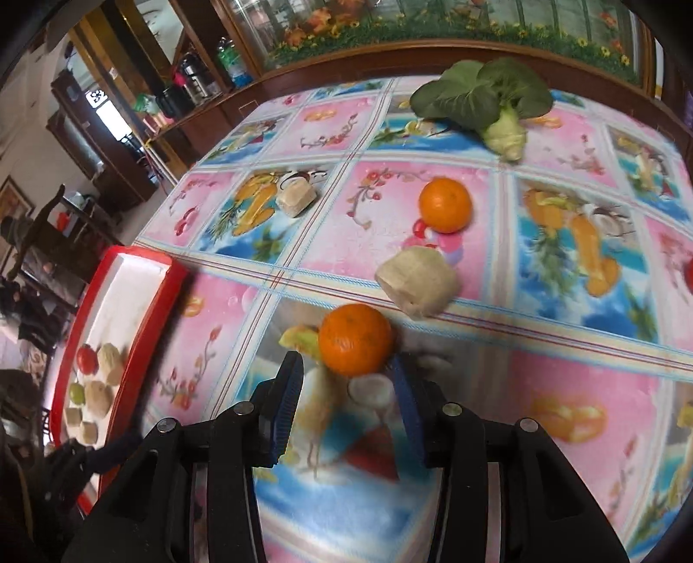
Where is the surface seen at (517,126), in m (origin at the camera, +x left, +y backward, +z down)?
(-0.143, -0.154, -0.133)

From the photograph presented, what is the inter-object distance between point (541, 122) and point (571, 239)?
0.171 metres

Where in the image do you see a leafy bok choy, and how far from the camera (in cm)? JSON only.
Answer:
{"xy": [481, 98], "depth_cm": 15.6}

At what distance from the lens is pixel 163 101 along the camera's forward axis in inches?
37.66

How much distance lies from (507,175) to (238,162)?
32.2cm

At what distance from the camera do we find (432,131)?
229mm

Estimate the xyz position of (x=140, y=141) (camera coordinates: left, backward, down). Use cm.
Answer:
(146.6, -127.7, -106.3)

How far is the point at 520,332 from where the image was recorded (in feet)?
0.380

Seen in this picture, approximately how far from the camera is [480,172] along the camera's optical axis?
0.182m

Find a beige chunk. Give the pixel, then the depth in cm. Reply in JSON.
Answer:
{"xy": [418, 282], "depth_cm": 11.8}

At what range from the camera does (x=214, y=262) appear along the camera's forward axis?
0.219 meters

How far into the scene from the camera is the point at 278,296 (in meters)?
0.176

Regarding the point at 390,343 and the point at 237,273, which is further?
the point at 237,273

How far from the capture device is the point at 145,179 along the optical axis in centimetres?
259.4

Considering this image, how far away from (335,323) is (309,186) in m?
0.131

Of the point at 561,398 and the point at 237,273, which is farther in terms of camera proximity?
the point at 237,273

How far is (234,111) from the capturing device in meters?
1.029

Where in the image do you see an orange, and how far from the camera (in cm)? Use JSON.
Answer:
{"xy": [356, 339], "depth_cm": 11.3}

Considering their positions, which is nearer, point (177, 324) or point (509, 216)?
point (509, 216)

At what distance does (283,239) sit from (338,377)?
0.386 ft
